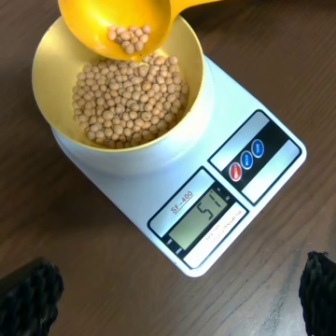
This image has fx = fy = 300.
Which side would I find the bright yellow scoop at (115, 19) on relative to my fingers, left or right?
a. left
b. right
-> a
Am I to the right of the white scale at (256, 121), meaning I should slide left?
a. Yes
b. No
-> b
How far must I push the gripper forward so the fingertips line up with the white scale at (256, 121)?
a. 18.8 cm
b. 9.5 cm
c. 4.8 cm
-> a
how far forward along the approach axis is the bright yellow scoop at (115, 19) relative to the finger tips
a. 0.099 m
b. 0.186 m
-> b
